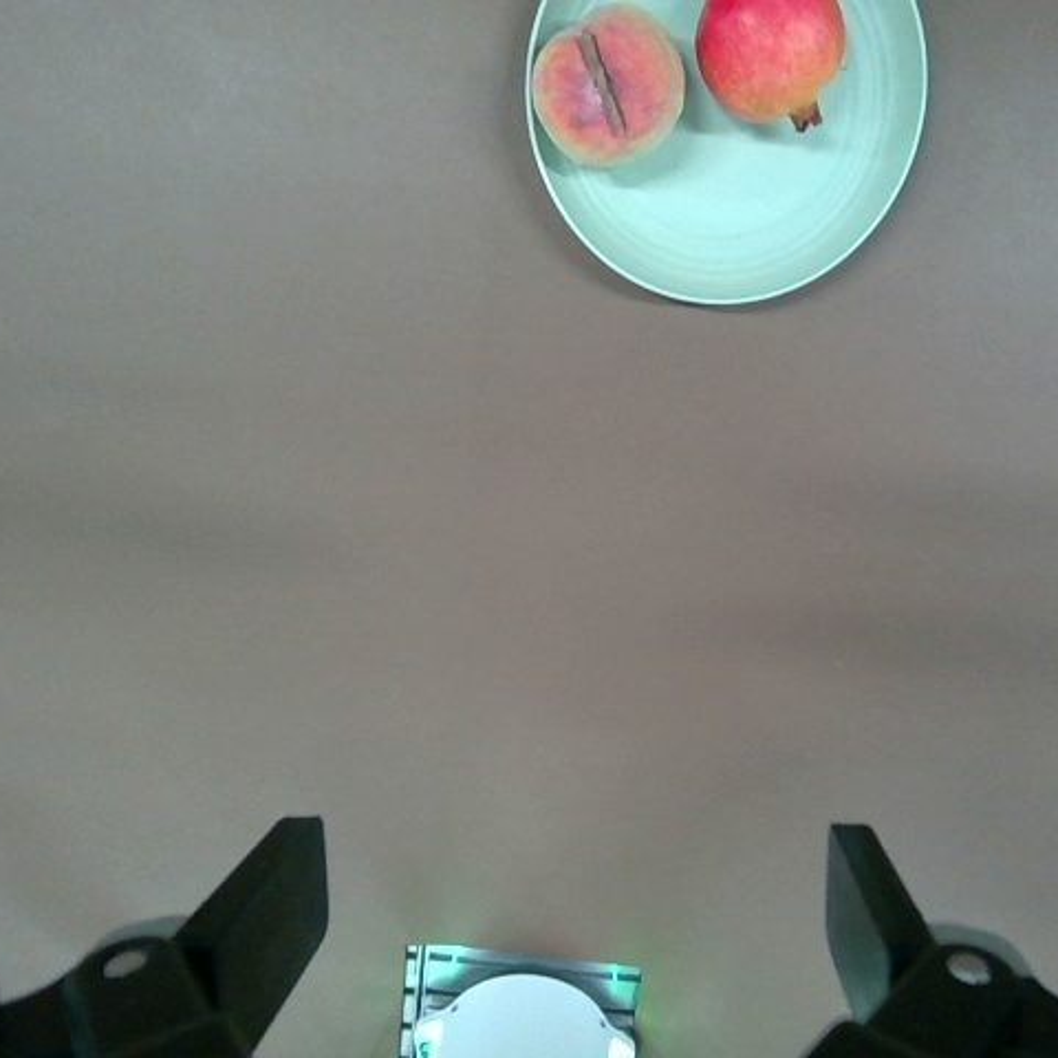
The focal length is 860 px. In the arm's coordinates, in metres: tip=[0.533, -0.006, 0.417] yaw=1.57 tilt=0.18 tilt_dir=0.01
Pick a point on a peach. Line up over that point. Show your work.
Peach: at (607, 78)
Spot straight below the gripper: (615, 437)
Error right in the picture ≈ 0.001 m
Error up in the picture ≈ 0.202 m
Picture right, in the arm's axes = (cos(yaw), sin(yaw)) = (cos(1.57), sin(1.57)) = (0.001, 1.000)
Picture up, in the arm's axes = (-sin(yaw), cos(yaw)) = (-1.000, 0.001)
Move = error right × picture right + error up × picture up = 0.001 × (0.001, 1.000) + 0.202 × (-1.000, 0.001) = (-0.202, 0.001) m
New position = tip + move = (0.533, -0.006) + (-0.202, 0.001) = (0.331, -0.005) m
Length of the move = √((-0.202)² + 0.001²) = 0.202 m
Lined up before the move (within 0.02 m)? 0.202 ≥ 0.02, so no
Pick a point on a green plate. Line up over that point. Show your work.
Green plate: at (735, 214)
Spot straight below the gripper: (615, 437)
Error right in the picture ≈ 0.076 m
Error up in the picture ≈ 0.137 m
Picture right, in the arm's axes = (cos(yaw), sin(yaw)) = (cos(1.57), sin(1.57)) = (0.001, 1.000)
Picture up, in the arm's axes = (-sin(yaw), cos(yaw)) = (-1.000, 0.001)
Move = error right × picture right + error up × picture up = 0.076 × (0.001, 1.000) + 0.137 × (-1.000, 0.001) = (-0.137, 0.076) m
New position = tip + move = (0.533, -0.006) + (-0.137, 0.076) = (0.396, 0.070) m
Length of the move = √((-0.137)² + 0.076²) = 0.157 m
Lined up before the move (within 0.02 m)? 0.157 ≥ 0.02, so no
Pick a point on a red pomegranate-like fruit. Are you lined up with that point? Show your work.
Red pomegranate-like fruit: at (770, 54)
Spot straight below the gripper: (615, 437)
Error right in the picture ≈ 0.086 m
Error up in the picture ≈ 0.213 m
Picture right, in the arm's axes = (cos(yaw), sin(yaw)) = (cos(1.57), sin(1.57)) = (0.001, 1.000)
Picture up, in the arm's axes = (-sin(yaw), cos(yaw)) = (-1.000, 0.001)
Move = error right × picture right + error up × picture up = 0.086 × (0.001, 1.000) + 0.213 × (-1.000, 0.001) = (-0.213, 0.086) m
New position = tip + move = (0.533, -0.006) + (-0.213, 0.086) = (0.320, 0.080) m
Length of the move = √((-0.213)² + 0.086²) = 0.230 m
Lined up (within 0.02 m)? 0.230 ≥ 0.02, so no
